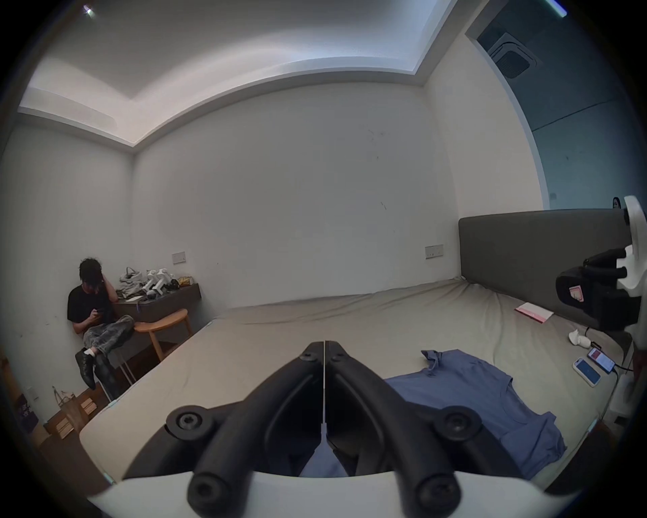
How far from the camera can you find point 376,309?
1.101m

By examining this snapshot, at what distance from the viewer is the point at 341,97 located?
1.238 meters

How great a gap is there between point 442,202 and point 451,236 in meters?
0.285

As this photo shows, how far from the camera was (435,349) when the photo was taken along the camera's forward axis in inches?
23.87

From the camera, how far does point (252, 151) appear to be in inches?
51.55

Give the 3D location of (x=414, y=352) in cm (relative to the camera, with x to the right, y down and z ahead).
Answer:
(35.1, 35.7, 63.0)

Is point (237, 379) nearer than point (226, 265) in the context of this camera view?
Yes

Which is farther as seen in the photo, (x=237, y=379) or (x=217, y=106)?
(x=217, y=106)

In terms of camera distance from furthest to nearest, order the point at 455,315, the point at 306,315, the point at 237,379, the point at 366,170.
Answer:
the point at 366,170, the point at 306,315, the point at 455,315, the point at 237,379

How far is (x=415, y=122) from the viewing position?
1249mm

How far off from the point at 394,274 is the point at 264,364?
1111 mm

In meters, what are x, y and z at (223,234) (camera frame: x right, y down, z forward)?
(-0.803, -0.199, 1.391)

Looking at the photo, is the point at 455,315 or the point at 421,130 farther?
the point at 421,130

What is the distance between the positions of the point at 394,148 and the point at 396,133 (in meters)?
0.149

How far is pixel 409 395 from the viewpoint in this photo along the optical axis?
1.415ft

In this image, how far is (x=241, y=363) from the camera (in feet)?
2.300

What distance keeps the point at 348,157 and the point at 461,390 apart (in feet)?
4.918

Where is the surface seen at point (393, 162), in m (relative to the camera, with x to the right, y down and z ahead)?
(0.543, -0.755, 1.302)

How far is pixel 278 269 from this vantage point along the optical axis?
141.4 centimetres

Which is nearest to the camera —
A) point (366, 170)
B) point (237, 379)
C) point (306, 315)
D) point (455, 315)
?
point (237, 379)

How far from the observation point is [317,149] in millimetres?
1304

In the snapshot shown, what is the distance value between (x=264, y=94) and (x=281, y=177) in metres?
0.884

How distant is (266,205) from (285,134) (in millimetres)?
608
